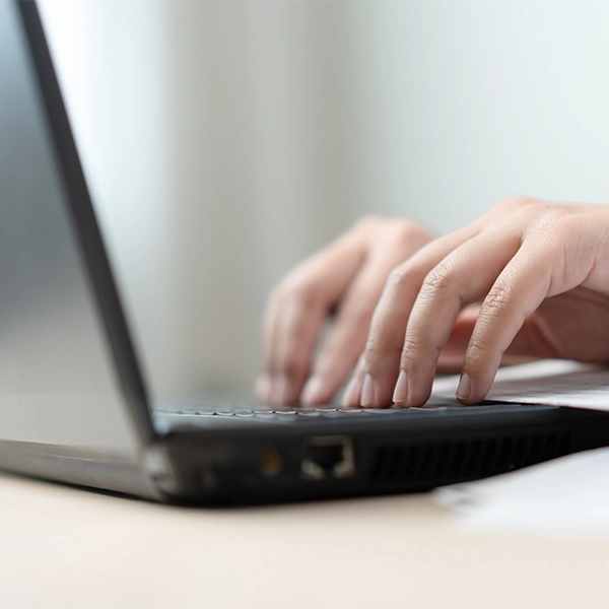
Edge to edge, the ethernet port spans 0.6 inches.
The segment joining the ventilation vent at column 465, row 458 and the ethernet port at column 327, row 458 has a length of 1.7 inches.
